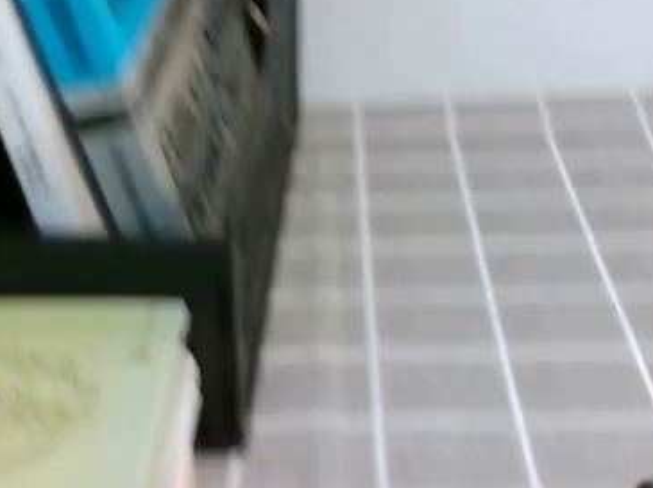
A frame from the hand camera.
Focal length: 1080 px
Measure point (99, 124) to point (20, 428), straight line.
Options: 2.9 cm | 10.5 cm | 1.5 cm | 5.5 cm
10.5 cm
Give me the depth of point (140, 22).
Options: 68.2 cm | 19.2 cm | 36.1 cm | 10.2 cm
36.1 cm
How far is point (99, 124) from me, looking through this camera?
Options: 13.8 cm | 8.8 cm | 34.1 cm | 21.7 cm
34.1 cm
